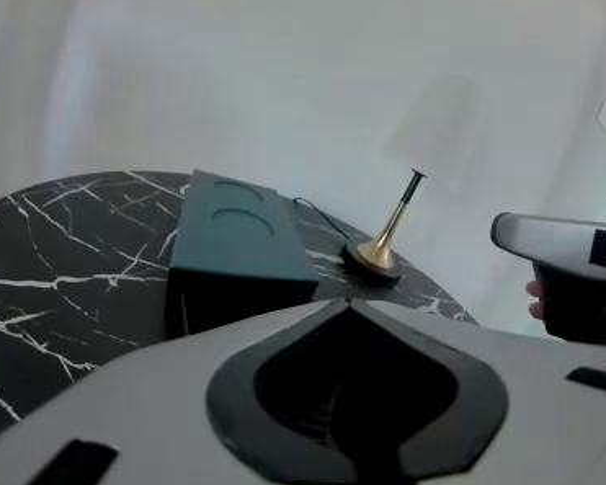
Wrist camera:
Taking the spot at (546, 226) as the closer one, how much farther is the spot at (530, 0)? 17.8 centimetres.
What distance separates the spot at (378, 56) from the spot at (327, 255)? 46.9 centimetres.
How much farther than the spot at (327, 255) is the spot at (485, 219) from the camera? 15.9 centimetres.
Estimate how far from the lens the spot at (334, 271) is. 43.3 centimetres.
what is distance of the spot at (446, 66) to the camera 43.3 centimetres.
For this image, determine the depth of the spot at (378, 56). 44.3 centimetres.
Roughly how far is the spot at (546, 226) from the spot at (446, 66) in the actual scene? 57.2 centimetres.
